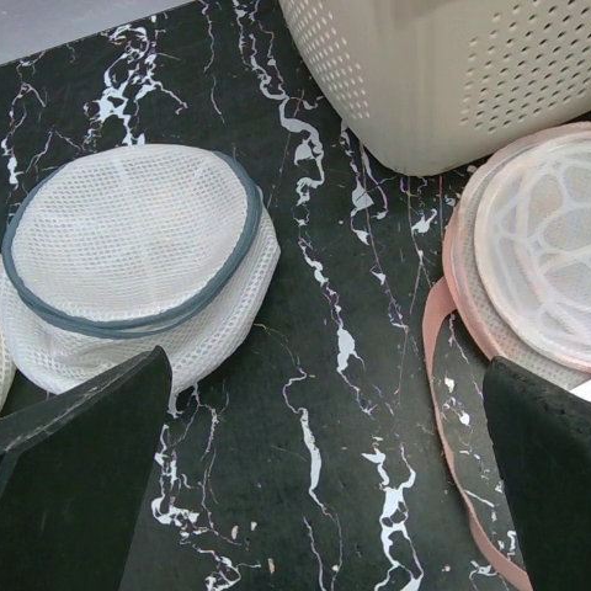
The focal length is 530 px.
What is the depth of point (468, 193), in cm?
33.1
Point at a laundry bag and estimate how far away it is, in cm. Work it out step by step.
Location: (142, 243)
Edge pixels: (5, 269), (273, 266)
Size in pixels = √((273 − 5)² + (269 − 266)²) = 268 px
Actual size ≈ 16.5 cm
Depth = focal length × actual size / size in pixels = 530 × 16.5 / 268 = 32.6 cm
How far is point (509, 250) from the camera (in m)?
0.32
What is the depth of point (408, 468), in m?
0.31
